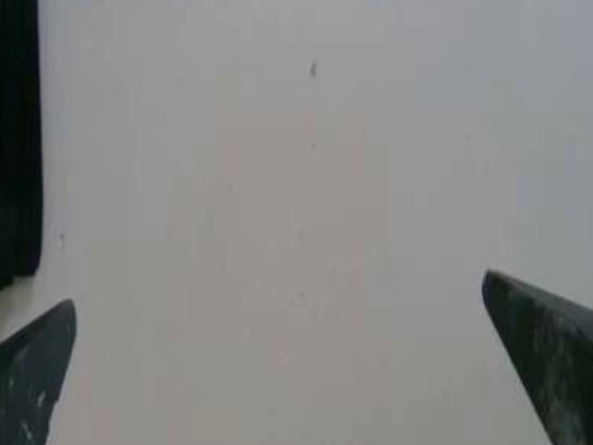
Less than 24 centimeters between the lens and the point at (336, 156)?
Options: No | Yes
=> No
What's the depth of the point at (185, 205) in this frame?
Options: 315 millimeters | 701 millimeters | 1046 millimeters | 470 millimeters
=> 470 millimeters
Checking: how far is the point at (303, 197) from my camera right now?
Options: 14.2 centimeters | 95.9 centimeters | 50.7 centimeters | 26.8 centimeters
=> 50.7 centimeters
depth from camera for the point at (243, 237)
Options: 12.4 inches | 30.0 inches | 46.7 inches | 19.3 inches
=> 19.3 inches
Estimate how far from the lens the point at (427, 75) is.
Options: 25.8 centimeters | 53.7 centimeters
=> 53.7 centimeters
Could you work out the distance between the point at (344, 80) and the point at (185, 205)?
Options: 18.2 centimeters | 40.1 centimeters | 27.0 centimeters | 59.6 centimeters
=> 18.2 centimeters
